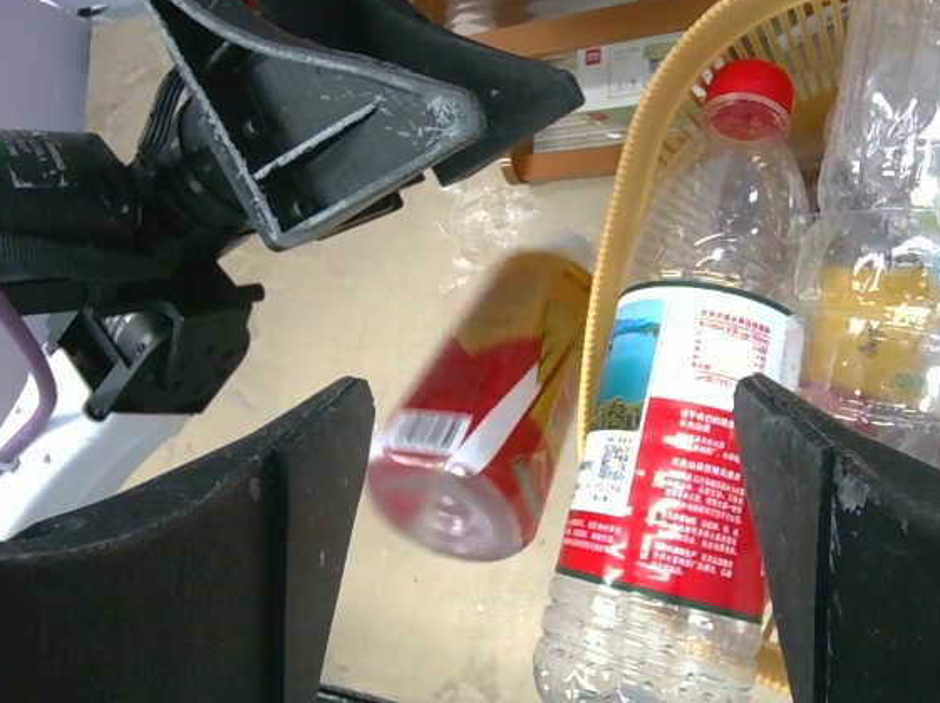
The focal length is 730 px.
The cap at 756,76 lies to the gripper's right.
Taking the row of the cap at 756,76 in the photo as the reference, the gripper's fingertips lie below it.
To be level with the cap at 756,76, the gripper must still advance 0.150 metres.
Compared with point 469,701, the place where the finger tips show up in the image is higher.
